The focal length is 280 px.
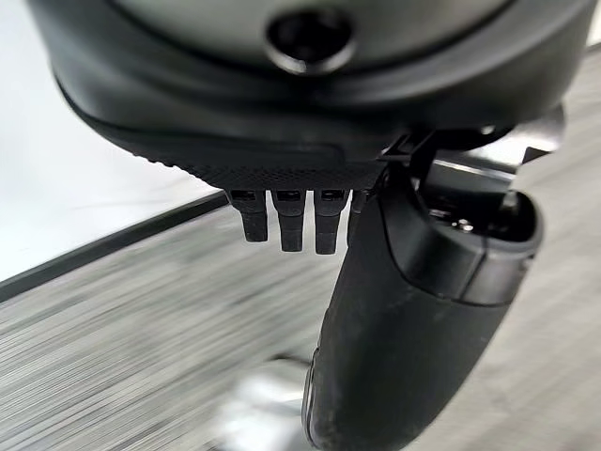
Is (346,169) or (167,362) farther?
(167,362)

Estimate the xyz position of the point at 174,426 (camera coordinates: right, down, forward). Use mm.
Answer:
(-228, 311, 465)

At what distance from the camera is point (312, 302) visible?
20.43 inches

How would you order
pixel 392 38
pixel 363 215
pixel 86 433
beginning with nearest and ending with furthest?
pixel 392 38
pixel 363 215
pixel 86 433

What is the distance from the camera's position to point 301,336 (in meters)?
0.51

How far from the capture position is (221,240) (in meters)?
0.51

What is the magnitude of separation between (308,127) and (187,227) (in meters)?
0.51

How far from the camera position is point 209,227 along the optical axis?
51.5 cm

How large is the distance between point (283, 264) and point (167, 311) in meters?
0.21

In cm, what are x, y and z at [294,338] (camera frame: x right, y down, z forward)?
(-3.4, 18.4, 50.8)

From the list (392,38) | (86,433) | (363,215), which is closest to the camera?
(392,38)

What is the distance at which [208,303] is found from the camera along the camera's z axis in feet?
1.63

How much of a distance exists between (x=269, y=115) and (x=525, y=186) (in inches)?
29.36

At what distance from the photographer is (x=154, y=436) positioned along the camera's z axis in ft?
1.50

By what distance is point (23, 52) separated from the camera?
18.8 centimetres

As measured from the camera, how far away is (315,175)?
81mm

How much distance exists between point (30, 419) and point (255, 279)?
41.6 centimetres

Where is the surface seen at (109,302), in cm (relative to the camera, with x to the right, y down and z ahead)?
(-34.4, 11.2, 48.1)

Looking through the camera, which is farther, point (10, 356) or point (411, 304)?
point (10, 356)

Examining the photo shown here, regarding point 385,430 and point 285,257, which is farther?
point 285,257

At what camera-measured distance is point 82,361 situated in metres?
0.46

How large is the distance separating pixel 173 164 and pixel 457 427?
0.65 m

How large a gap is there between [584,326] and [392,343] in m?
0.77
